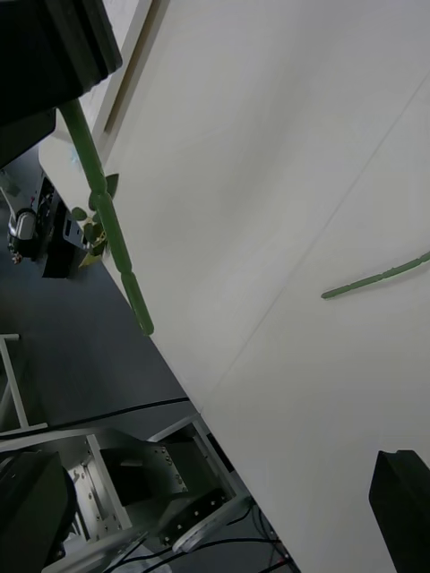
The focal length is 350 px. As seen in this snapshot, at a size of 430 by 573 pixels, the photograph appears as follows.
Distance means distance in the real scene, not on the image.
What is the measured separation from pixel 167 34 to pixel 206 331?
1.595 feet

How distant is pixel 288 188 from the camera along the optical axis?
0.393m

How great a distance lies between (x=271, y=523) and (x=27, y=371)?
10.428ft

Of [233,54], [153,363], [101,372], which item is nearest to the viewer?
[233,54]

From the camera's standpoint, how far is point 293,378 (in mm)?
380

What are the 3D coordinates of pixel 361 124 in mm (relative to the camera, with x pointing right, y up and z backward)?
(145, 158, -336)

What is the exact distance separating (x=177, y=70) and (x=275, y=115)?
0.754ft

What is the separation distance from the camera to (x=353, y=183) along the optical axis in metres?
0.340

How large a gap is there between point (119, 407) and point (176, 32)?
1.836 metres

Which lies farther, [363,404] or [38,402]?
[38,402]

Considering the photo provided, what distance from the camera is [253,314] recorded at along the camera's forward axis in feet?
1.387

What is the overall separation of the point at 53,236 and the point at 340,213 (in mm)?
2322

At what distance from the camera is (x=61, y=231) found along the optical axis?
2.350 meters

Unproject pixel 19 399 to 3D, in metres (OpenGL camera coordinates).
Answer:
(-1.526, -0.895, -2.788)

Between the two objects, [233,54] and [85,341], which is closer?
[233,54]

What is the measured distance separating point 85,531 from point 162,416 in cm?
126.0

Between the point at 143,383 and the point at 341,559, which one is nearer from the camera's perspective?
the point at 341,559

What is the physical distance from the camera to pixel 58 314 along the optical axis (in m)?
2.608

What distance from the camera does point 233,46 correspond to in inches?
18.11

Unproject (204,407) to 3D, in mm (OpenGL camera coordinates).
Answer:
(-8, -162, -476)

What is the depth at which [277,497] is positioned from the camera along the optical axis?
0.390 m

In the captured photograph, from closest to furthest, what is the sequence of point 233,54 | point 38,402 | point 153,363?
point 233,54 → point 153,363 → point 38,402

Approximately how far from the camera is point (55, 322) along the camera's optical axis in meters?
2.644
